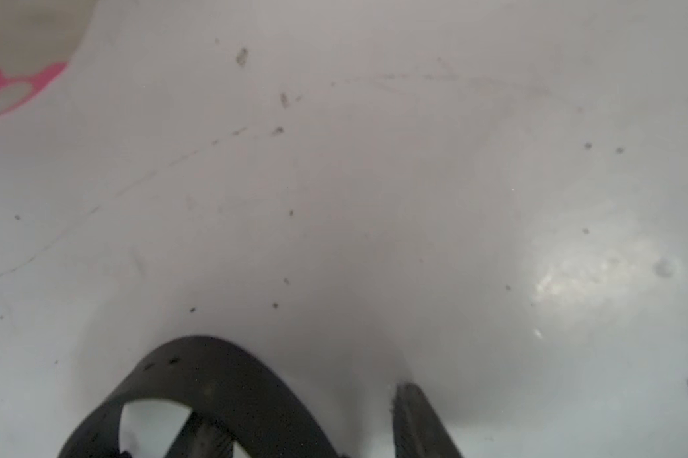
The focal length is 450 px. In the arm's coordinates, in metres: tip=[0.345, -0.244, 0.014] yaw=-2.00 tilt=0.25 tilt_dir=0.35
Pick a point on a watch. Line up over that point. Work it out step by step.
Watch: pixel (204, 366)
Spot straight below the gripper: (328, 401)
Offset right in the picture ≈ -0.026 m
Offset up in the picture ≈ 0.011 m
Picture right, in the arm's axes = (cos(yaw), sin(yaw)) = (cos(-2.00), sin(-2.00)) = (-0.416, -0.909)
Picture up, in the arm's axes = (-sin(yaw), cos(yaw)) = (0.909, -0.416)
Move = offset right × picture right + offset up × picture up = -0.026 × (-0.416, -0.909) + 0.011 × (0.909, -0.416) = (0.021, 0.019) m
Target = tip + move = (0.345, -0.244) + (0.021, 0.019) = (0.366, -0.225) m
Length of the move = √(0.021² + 0.019²) = 0.028 m
Lined up already (within 0.02 m)? 0.028 ≥ 0.02, so no
